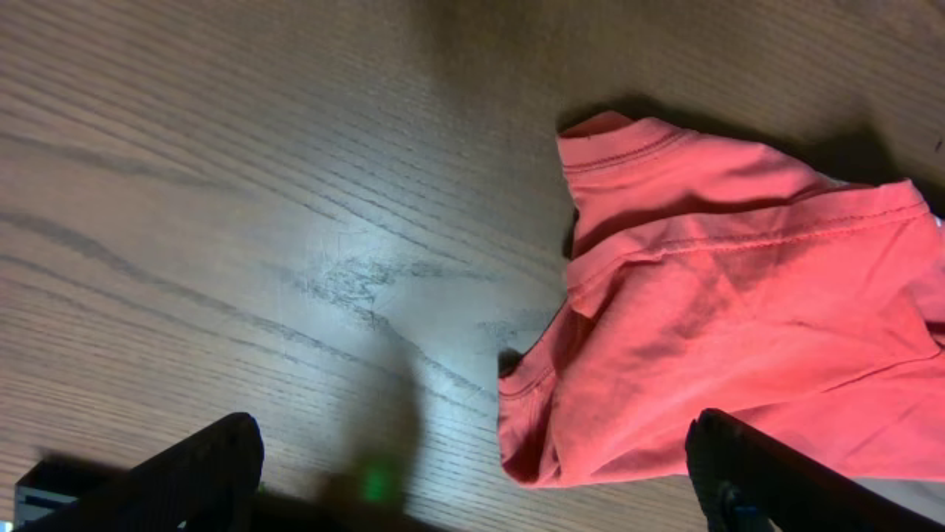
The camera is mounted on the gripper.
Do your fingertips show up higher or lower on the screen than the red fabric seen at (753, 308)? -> Lower.
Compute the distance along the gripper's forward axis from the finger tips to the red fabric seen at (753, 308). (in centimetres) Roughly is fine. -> 14 centimetres.
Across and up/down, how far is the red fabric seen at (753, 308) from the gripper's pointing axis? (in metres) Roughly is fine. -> 0.14 metres right, 0.05 metres down.
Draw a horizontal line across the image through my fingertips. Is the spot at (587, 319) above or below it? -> Above.
